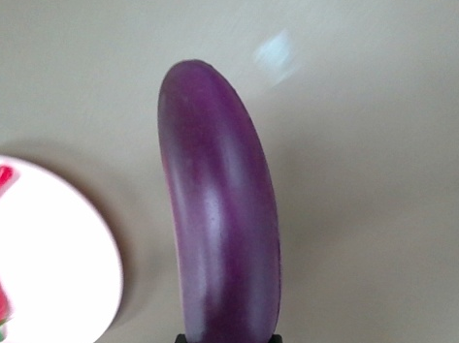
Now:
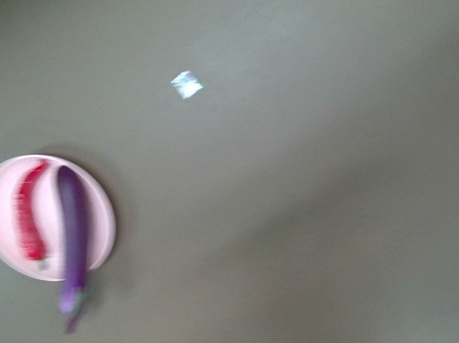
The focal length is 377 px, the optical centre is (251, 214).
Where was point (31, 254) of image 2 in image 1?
out of view
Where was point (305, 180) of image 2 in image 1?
[449, 239]
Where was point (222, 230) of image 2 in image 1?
[300, 303]
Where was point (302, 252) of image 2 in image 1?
out of view
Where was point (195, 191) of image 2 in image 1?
hidden
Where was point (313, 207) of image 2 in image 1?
[453, 281]
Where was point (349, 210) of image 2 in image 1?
out of view
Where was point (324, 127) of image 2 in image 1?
out of view
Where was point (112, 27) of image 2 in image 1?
out of view
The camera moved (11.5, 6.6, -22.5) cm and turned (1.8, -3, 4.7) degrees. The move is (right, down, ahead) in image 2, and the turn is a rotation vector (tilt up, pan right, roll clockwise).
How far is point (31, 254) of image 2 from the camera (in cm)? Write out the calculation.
Same point in image 1: out of view, so can't triangulate
Estimated depth: about 57.5 cm
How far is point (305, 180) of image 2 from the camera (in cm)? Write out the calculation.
Same point in image 1: (449, 239)
Lens distortion: small
Without the rotation = (449, 239) rotated by (-1.8, 3, -4.7) degrees = (477, 234)
Disparity in x = 477 - 305 = 172 px
Pixels from centre = 477 - 251 = 226 px
Depth = (focal length * move right - pixels from centre * move ahead) / disparity = (377 * 11.5 - 226 * (-22.5)) / 172 = (4335.5 - (-5085)) / 172 = 9420.5 / 172 = 54.8 cm
